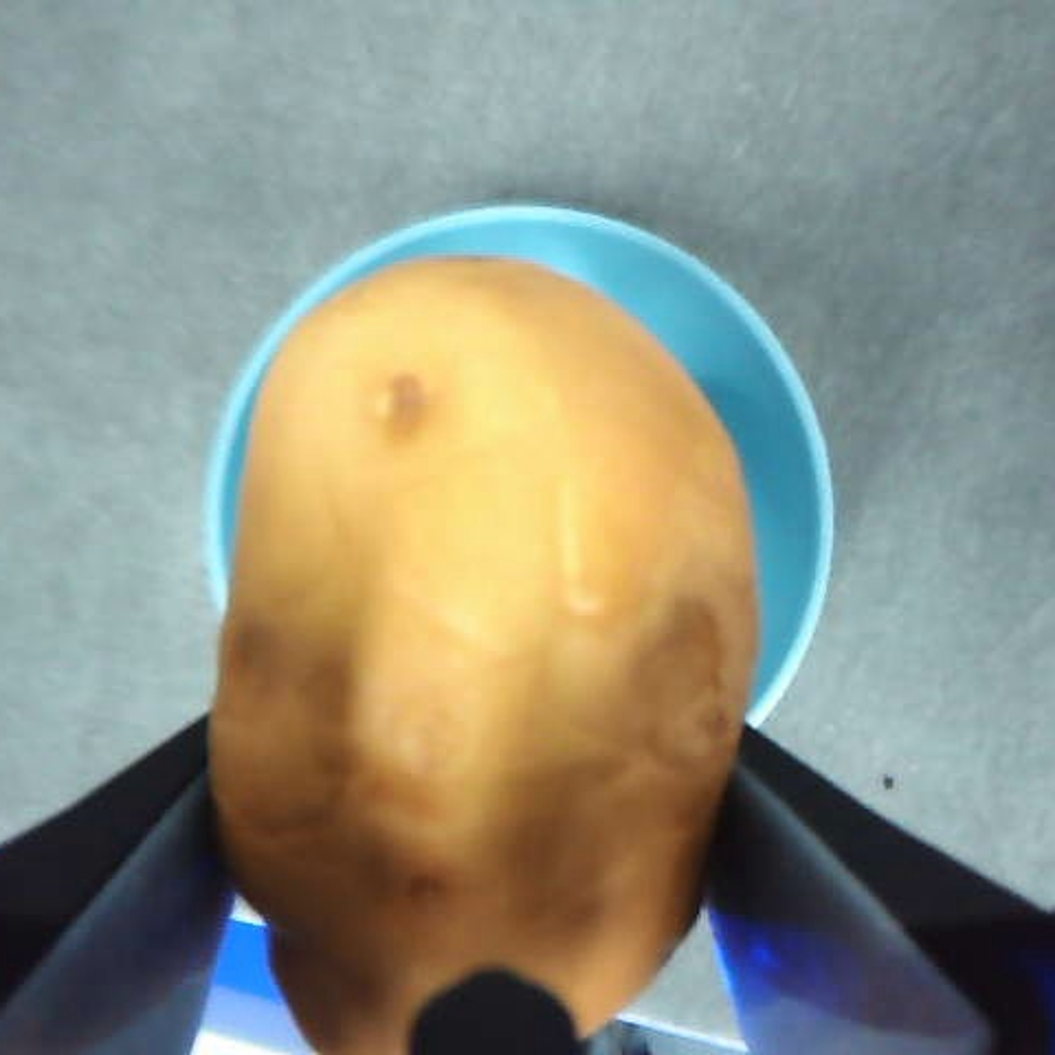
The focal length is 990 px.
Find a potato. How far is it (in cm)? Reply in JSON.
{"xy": [491, 642], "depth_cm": 7.9}
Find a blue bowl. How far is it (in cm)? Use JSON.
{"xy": [695, 313], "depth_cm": 19.6}
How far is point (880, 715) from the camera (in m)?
0.235
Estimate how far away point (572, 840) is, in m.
0.083
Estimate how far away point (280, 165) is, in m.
0.258
